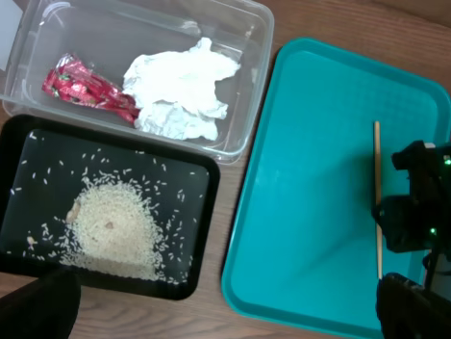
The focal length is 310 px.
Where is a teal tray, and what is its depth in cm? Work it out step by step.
Pixel: (300, 280)
Opposite edges: (302, 326), (372, 61)
Size in pixels = sqrt((372 - 302)^2 + (326 - 61)^2) = 274 px
Physical size ≈ 41.6 cm
Depth = focal length * physical size / size in pixels = 310 * 41.6 / 274 = 47.1 cm
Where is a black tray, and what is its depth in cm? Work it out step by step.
Pixel: (15, 208)
Opposite edges: (80, 277), (110, 135)
Size in pixels = sqrt((110 - 80)^2 + (277 - 135)^2) = 145 px
Physical size ≈ 19.1 cm
Depth = focal length * physical size / size in pixels = 310 * 19.1 / 145 = 40.8 cm
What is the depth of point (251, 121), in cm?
37.6
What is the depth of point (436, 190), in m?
0.326
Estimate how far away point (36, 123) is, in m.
0.401
